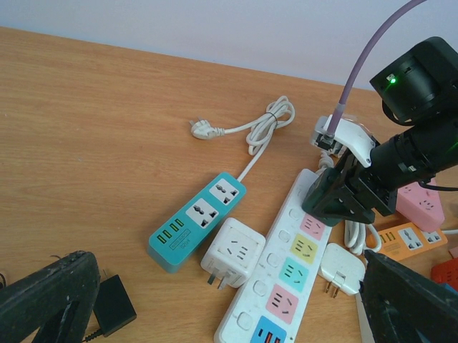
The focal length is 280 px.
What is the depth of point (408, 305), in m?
0.069
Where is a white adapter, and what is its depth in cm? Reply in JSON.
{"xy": [231, 257], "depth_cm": 31.7}
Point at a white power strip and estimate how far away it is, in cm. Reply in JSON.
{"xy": [266, 310], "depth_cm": 32.0}
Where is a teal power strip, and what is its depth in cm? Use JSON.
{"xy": [174, 242], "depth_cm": 33.9}
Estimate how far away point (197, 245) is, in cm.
34.5
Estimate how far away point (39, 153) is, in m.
0.393
